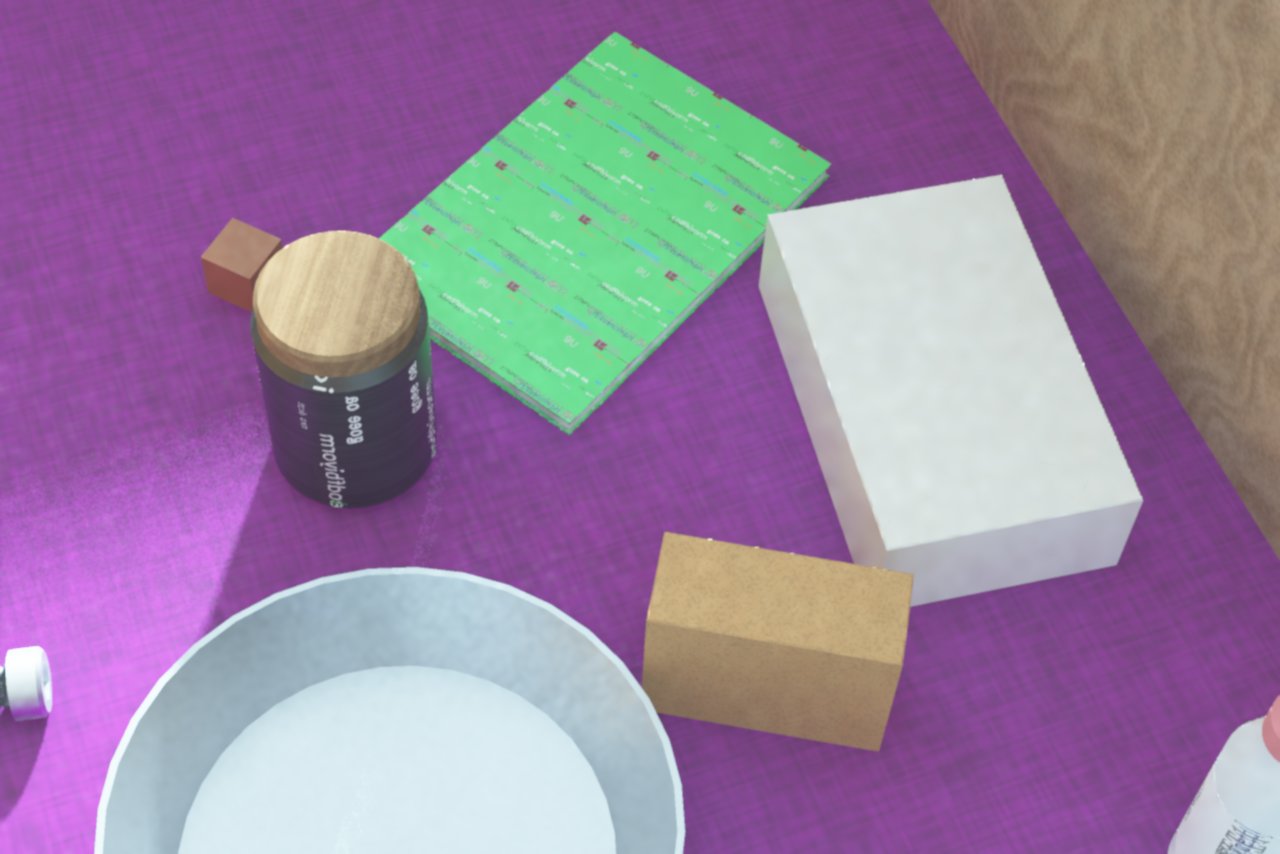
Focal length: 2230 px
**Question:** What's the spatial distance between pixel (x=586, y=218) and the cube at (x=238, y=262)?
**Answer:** 0.178 m.

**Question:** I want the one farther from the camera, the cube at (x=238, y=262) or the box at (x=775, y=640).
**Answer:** The cube.

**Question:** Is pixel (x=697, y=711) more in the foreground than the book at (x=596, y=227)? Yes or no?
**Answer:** Yes.

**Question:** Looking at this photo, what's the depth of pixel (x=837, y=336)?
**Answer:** 1.041 m.

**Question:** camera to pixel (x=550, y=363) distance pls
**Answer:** 1.086 m.

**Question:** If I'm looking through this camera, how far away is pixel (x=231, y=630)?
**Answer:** 0.961 m.

